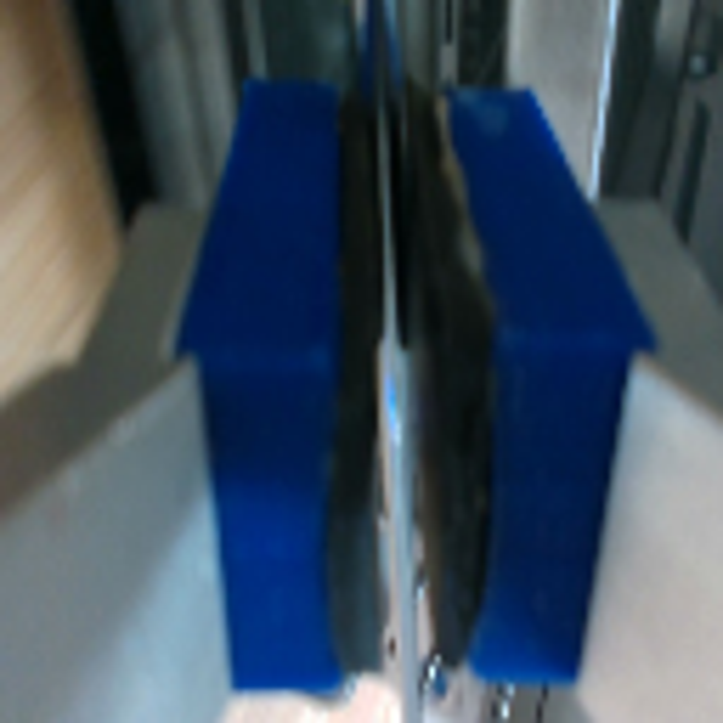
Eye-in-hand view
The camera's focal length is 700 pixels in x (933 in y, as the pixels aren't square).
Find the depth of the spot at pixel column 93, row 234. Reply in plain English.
Its depth is about 166 mm.
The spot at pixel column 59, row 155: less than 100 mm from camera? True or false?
false
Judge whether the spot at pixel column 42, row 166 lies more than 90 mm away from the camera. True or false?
true
